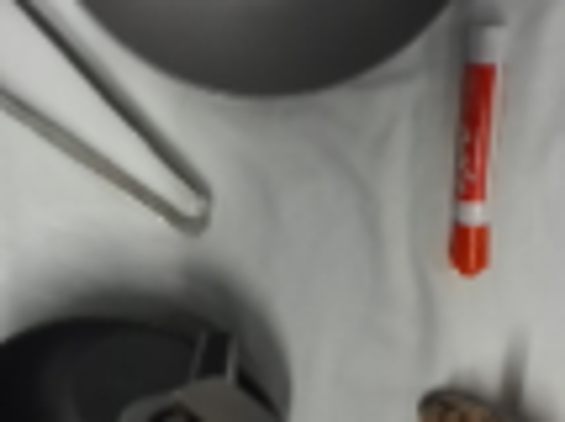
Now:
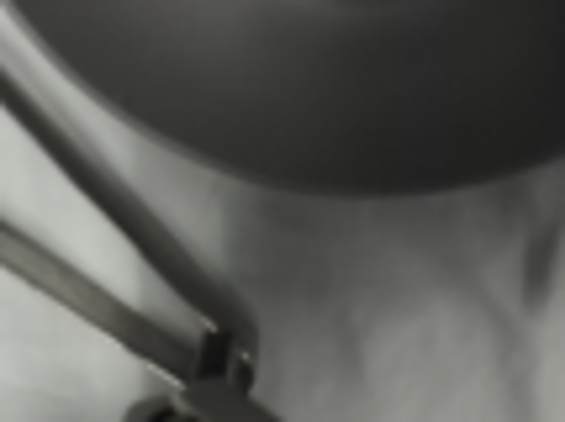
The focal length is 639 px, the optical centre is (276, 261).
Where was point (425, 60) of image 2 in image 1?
[304, 22]
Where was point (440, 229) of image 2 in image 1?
[322, 126]
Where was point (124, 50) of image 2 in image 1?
[132, 15]
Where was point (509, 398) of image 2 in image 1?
[367, 233]
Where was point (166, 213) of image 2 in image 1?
[155, 116]
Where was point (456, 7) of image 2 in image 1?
out of view
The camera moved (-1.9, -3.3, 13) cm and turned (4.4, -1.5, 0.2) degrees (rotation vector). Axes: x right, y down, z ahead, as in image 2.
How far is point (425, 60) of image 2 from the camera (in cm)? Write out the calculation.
In image 1: (304, 22)
Lens distortion: small
Corrected for the turn = (304, 22) rotated by (-4.4, 1.5, -0.2) degrees = (319, 76)
Parallax in x = 319 - 425 = -106 px
Pixels from centre = 319 - 276 = 43 px
Depth = (focal length * move right - pixels from centre * move ahead) / parallax = (639 * (-1.9) - 43 * 13) / (-106) = (-1214.1 - 559) / (-106) = -1773.1 / (-106) = 16.7 cm
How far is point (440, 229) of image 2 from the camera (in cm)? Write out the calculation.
In image 1: (322, 126)
Lens distortion: small
Corrected for the turn = (322, 126) rotated by (-4.4, 1.5, -0.2) degrees = (338, 176)
Parallax in x = 338 - 440 = -102 px
Pixels from centre = 338 - 276 = 62 px
Depth = (focal length * move right - pixels from centre * move ahead) / parallax = (639 * (-1.9) - 62 * 13) / (-102) = (-1214.1 - 806) / (-102) = -2020.1 / (-102) = 19.8 cm
